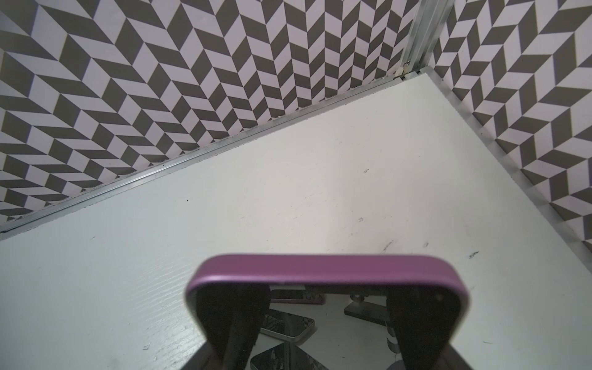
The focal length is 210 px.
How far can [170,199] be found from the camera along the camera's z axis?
0.855ft

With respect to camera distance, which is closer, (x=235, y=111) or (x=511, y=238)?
(x=511, y=238)

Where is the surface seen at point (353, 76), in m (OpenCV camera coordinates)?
(0.062, -0.208, 0.363)

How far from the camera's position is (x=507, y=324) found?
0.211m

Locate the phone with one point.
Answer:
(323, 269)

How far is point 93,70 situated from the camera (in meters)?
0.214

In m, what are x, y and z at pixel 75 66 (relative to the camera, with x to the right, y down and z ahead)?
(-0.241, -0.126, 0.206)

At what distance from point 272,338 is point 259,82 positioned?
315mm

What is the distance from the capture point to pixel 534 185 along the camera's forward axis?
0.275 m

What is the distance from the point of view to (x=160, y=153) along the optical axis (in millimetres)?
322

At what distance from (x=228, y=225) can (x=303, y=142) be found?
14.3 cm

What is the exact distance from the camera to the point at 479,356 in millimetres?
201

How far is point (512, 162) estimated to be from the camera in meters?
0.283

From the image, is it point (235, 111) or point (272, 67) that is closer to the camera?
point (272, 67)

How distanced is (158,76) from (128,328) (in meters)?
0.260

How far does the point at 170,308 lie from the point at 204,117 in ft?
0.787

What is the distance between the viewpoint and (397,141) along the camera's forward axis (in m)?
0.289
